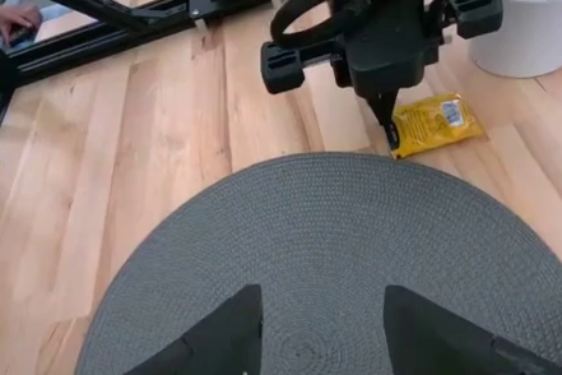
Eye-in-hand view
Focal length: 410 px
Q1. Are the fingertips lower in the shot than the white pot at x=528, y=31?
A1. yes

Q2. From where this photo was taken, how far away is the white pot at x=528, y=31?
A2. ~33.3 cm

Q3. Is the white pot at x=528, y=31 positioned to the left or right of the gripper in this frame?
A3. right

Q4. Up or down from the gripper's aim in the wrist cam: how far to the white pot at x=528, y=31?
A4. 9.1 cm up

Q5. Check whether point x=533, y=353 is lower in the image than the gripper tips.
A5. yes

